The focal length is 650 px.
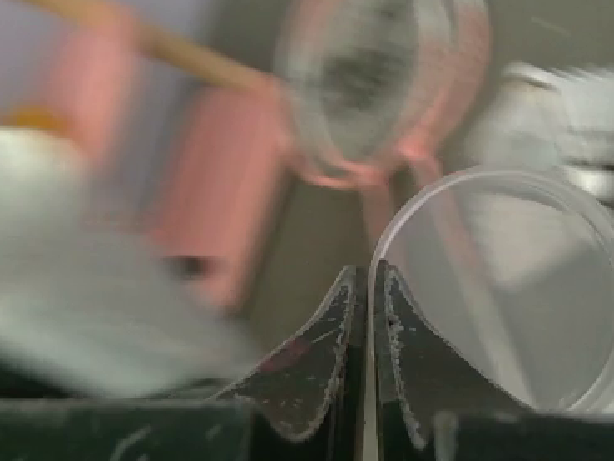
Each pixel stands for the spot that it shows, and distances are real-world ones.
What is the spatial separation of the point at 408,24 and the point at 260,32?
9.36 inches

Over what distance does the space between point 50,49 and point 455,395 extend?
642mm

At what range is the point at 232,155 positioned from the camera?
0.676m

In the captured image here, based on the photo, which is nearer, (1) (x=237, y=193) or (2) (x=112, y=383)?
(2) (x=112, y=383)

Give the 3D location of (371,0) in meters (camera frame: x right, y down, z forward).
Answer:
(0.060, -0.215, 0.595)

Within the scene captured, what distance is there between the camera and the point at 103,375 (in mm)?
277

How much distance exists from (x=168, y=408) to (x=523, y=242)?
15.9 centimetres

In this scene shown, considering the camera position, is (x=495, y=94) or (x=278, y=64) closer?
(x=495, y=94)

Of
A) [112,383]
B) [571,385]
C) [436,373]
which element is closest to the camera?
[436,373]

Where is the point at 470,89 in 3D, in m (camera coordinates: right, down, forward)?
(0.128, -0.112, 0.498)

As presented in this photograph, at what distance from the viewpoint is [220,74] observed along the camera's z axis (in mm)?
656

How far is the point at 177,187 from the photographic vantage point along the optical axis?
0.742 meters

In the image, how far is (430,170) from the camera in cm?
50.9

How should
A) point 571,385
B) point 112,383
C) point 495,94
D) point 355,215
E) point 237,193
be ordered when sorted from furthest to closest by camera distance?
point 237,193 → point 355,215 → point 495,94 → point 112,383 → point 571,385

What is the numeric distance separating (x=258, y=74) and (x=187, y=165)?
0.134 meters

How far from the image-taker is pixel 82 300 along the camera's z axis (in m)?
0.233

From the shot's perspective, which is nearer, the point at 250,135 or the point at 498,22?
the point at 498,22

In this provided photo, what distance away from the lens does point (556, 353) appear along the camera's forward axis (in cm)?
17.1

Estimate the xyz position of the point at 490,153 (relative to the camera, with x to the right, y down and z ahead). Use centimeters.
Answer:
(12.8, -5.3, 44.2)

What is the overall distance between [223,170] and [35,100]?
18.4 cm

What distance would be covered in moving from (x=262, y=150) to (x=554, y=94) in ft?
1.041

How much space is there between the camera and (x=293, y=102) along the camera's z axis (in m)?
0.650

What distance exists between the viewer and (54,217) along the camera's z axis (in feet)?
0.694
